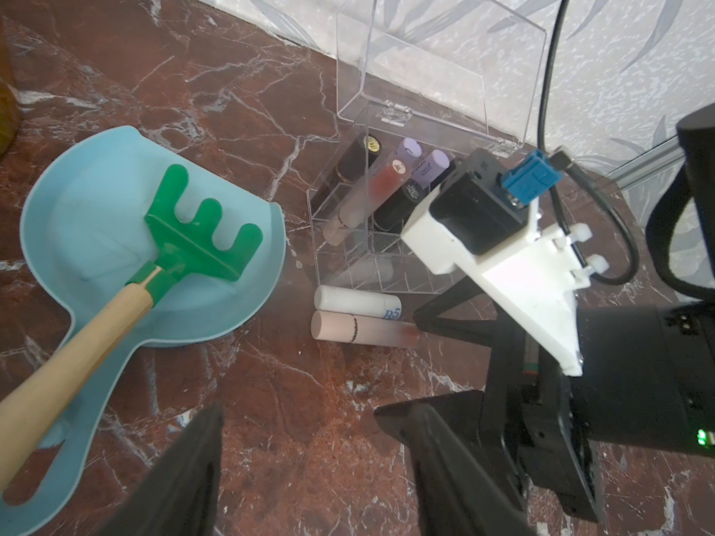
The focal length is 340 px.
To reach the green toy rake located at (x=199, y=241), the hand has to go left.
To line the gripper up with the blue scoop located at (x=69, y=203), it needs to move 151 millimeters left.
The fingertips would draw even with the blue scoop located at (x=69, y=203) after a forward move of 131 millimeters.
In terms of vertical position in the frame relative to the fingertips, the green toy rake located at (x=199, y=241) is further up.
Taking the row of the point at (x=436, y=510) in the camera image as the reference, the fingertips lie above it.
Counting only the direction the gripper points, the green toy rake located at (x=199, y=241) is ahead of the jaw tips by 131 millimeters.
